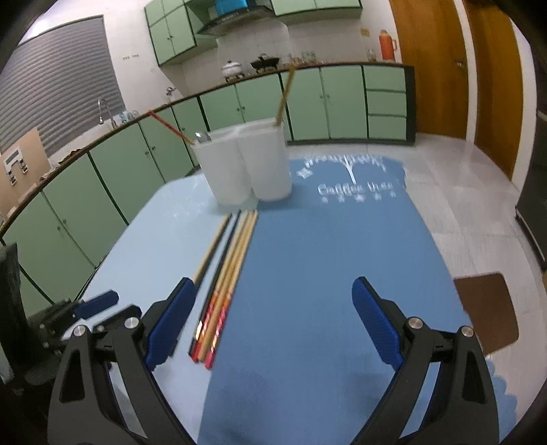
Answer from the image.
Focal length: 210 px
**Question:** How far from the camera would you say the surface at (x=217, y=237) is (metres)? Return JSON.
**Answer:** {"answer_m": 0.308}

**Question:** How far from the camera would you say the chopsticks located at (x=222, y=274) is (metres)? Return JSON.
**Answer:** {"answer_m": 0.247}

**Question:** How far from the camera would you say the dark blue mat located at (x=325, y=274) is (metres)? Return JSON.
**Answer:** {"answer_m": 0.221}

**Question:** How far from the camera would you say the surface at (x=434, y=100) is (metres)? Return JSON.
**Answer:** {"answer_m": 1.513}

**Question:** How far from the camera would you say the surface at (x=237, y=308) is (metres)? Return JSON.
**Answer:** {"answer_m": 0.210}

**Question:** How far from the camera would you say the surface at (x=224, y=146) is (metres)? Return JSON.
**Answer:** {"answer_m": 0.295}

